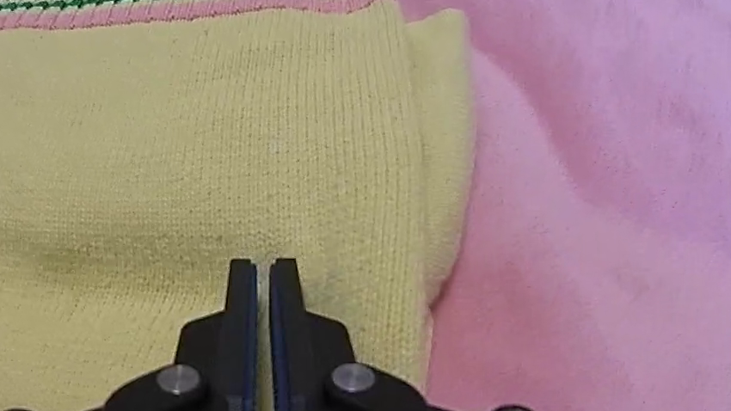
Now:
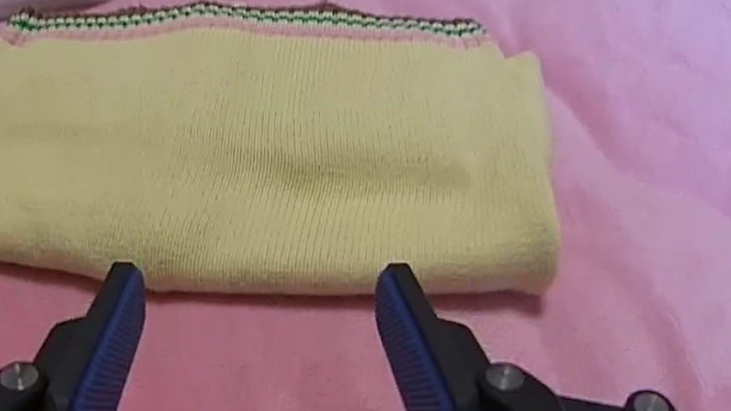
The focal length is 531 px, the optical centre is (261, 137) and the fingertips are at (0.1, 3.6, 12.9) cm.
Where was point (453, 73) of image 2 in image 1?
[316, 58]
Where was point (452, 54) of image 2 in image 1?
[321, 26]
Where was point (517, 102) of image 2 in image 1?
[412, 103]
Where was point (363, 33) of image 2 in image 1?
[192, 7]
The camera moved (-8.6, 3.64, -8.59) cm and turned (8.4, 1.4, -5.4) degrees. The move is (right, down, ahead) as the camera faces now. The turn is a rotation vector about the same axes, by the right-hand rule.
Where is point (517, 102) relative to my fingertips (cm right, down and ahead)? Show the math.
Match in image 1: (412, 103)
Lens distortion: too large to triangulate
Estimated depth ≈ 24.6 cm
Right of the camera ≈ 12.9 cm
Down from the camera ≈ -1.7 cm
From the fingertips = (right, down, depth) - fingertips = (12.9, -1.7, 24.6) - (0.1, 3.6, 12.9) = (12.8, -5.3, 11.7) cm
Between the fingers? no
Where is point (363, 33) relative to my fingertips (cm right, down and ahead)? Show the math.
Match in image 1: (192, 7)
Lens distortion: small
Corrected for the turn = (192, 7) rotated by (-8.4, -1.4, 5.4) degrees = (189, 80)
Shift in x = 189 - 363 = -174 px
Pixels from centre = 189 - 261 = -72 px
Depth = (focal length × move right - pixels from centre × move ahead) / shift = (531 × (-8.6) - (-72) × (-8.59)) / (-174) = (-4566.6 - 618.48) / (-174) = -5185.08 / (-174) = 29.8 cm
Right of the camera ≈ 5.9 cm
Down from the camera ≈ -6.0 cm
From the fingertips = (right, down, depth) - fingertips = (5.9, -6.0, 29.8) - (0.1, 3.6, 12.9) = (5.8, -9.6, 16.9) cm
Between the fingers? no
